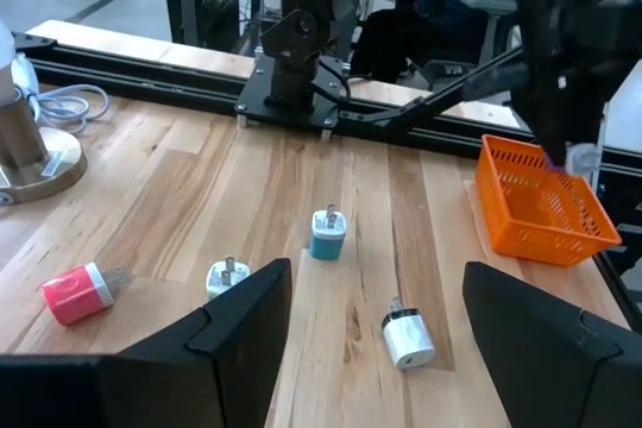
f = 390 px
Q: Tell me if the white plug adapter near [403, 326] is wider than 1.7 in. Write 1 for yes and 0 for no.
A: 0
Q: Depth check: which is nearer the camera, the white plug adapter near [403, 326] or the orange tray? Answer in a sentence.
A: That would be the white plug adapter.
